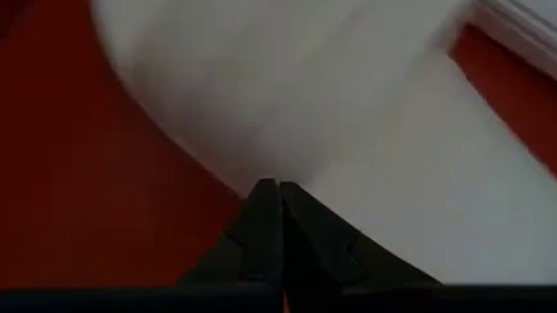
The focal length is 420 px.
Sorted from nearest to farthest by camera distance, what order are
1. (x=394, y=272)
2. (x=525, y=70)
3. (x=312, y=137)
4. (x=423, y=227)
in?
(x=394, y=272), (x=312, y=137), (x=423, y=227), (x=525, y=70)

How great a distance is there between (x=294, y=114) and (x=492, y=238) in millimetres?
90

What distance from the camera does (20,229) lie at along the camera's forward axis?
15.6 centimetres

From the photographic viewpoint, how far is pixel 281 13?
0.405 feet

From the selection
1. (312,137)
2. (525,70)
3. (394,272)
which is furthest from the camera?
(525,70)

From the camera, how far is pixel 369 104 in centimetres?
12.1

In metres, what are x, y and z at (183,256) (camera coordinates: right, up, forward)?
(-0.037, -0.039, 0.163)

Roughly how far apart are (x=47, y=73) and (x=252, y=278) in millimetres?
150

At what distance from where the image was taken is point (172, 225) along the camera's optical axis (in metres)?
0.164

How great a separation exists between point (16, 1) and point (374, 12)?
14.2 centimetres

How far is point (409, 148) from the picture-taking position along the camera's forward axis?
157mm

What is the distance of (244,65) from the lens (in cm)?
12.0

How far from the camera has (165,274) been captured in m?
0.161

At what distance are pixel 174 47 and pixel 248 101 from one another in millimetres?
28

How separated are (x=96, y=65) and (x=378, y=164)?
120 millimetres

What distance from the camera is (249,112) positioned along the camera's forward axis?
0.119m

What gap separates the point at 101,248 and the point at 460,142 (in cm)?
14.2

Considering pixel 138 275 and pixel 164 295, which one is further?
pixel 138 275

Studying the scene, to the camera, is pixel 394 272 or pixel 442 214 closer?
pixel 394 272

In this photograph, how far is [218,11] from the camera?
12.3 cm

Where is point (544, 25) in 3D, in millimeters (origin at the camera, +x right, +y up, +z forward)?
(105, 52, 173)

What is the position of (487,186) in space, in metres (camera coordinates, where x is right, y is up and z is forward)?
(0.075, -0.011, 0.160)

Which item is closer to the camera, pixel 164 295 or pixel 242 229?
pixel 164 295
